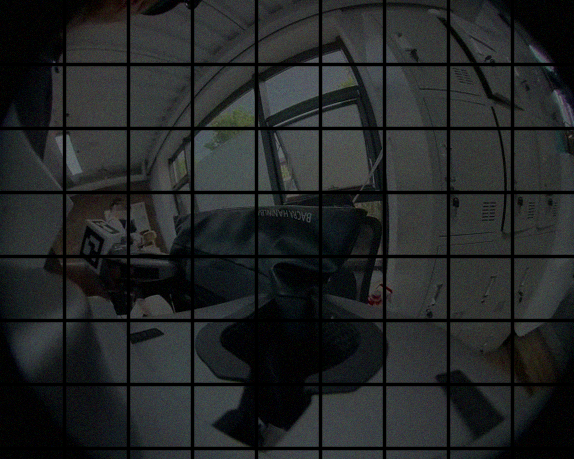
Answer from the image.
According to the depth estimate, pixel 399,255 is sixty-five centimetres from the camera.
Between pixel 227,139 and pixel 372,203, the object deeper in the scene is pixel 227,139.
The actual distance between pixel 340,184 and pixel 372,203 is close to thirty-seven centimetres.
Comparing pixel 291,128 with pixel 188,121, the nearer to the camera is pixel 291,128.
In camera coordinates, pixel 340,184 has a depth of one hundred twenty-three centimetres.
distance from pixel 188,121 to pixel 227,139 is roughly eighty-five centimetres
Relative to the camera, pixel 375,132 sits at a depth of seventy-five centimetres.
